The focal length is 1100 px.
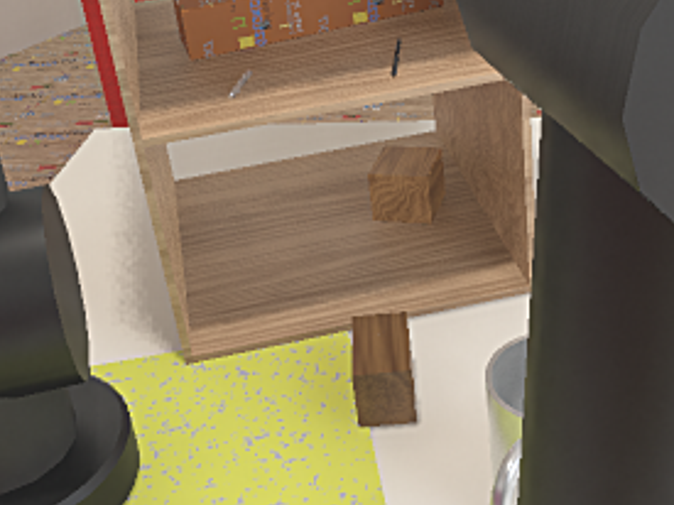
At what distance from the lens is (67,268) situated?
60.6cm

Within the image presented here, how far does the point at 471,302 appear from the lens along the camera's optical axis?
2.475ft

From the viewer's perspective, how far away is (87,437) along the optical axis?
25.02 inches

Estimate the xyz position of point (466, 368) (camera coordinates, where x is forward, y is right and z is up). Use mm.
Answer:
(704, 82, -73)

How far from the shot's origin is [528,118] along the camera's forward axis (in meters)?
0.687

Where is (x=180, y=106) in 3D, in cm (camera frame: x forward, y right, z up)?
(68.2, -9.8, 9.1)

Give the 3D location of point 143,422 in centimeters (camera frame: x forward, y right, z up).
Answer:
(69.5, -12.1, -10.6)

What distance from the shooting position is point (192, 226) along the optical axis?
2.885ft

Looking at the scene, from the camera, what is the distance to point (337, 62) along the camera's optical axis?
711 millimetres

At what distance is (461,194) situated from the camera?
0.870 metres

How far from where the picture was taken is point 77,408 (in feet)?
2.161

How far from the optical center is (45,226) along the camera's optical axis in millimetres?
555
